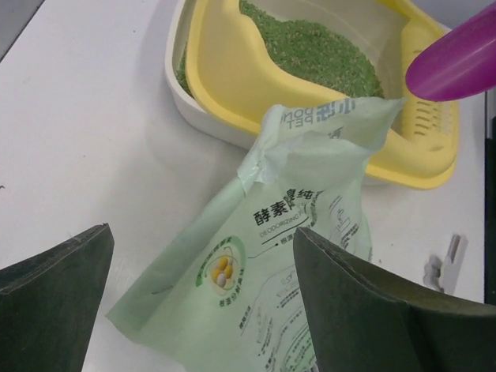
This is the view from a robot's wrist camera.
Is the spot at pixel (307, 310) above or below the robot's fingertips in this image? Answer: Below
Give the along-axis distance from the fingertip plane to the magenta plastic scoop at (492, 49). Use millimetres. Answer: 150 mm
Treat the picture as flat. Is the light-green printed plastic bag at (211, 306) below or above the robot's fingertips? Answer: Below
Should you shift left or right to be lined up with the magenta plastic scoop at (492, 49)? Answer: Right
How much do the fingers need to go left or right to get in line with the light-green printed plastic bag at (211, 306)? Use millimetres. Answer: 3 mm right
